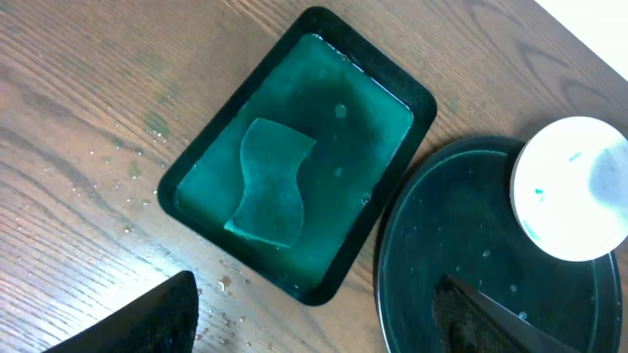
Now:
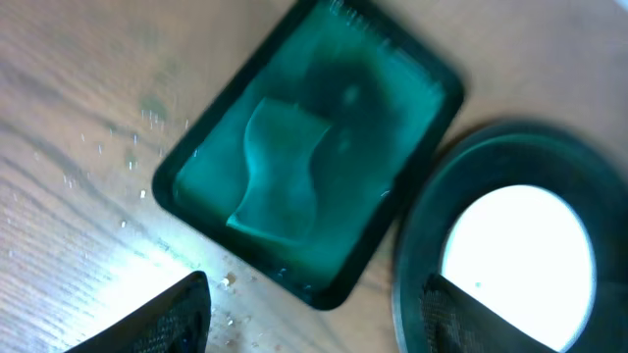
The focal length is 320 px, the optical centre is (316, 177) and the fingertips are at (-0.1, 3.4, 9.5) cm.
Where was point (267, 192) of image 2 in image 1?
[260, 200]
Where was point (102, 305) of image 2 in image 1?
[105, 308]
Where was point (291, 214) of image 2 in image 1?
[282, 219]
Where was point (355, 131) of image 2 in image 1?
[337, 147]
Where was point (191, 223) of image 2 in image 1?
[192, 227]
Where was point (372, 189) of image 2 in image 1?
[354, 198]
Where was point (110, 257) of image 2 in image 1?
[114, 262]
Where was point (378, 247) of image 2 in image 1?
[361, 250]
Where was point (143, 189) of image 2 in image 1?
[146, 199]
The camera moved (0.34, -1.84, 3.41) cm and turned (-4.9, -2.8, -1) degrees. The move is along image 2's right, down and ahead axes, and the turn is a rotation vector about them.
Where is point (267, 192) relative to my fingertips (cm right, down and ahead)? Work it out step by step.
In image 1: (260, 200)
Lens distortion: small
Corrected for the turn = (260, 200) rotated by (4.9, 2.8, 1) degrees = (276, 172)
Shift in y = 172 - 192 = -20 px
Pixels from centre = 172 - 177 = -5 px
Depth = (focal length * move down - pixels from centre * move ahead) / shift = (320 * (-1.84) - (-5) * 3.41) / (-20) = (-588.8 - (-17.05)) / (-20) = -571.75 / (-20) = 28.6 cm
Right of the camera = (x - centre x) * depth / focal length = (267 - 316) * 28.6 / 320 = -4.4 cm
Down from the camera = (y - centre y) * depth / focal length = (192 - 177) * 28.6 / 320 = 1.3 cm
Offset = (right, down, depth) - fingertips = (-4.4, 1.3, 28.6) - (-0.1, 3.4, 9.5) = (-4.3, -2.1, 19.1) cm
Between the fingers? no
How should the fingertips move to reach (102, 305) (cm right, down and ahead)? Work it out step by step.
In image 1: (105, 308)
Lens distortion: small
Corrected for the turn = (105, 308) rotated by (4.9, 2.8, 1) degrees = (131, 270)
Shift in y = 270 - 305 = -35 px
Pixels from centre = 270 - 177 = 93 px
Depth = (focal length * move down - pixels from centre * move ahead) / shift = (320 * (-1.84) - 93 * 3.41) / (-35) = (-588.8 - 317.13) / (-35) = -905.93 / (-35) = 25.9 cm
Right of the camera ≈ -17.5 cm
Down from the camera ≈ 10.6 cm
Offset = (right, down, depth) - fingertips = (-17.5, 10.6, 25.9) - (-0.1, 3.4, 9.5) = (-17.4, 7.2, 16.4) cm
Between the fingers? no
